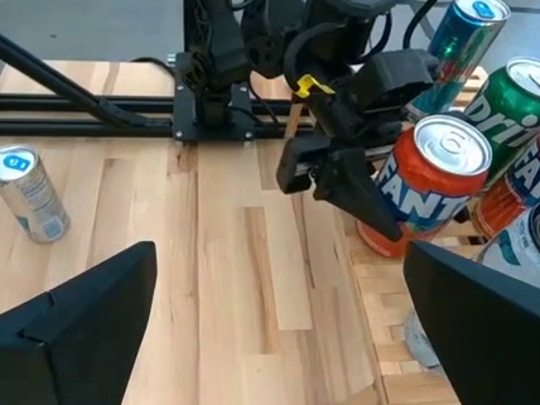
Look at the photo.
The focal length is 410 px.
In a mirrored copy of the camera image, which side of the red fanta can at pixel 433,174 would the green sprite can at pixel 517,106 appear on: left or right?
left

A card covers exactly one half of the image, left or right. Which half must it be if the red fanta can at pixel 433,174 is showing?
left

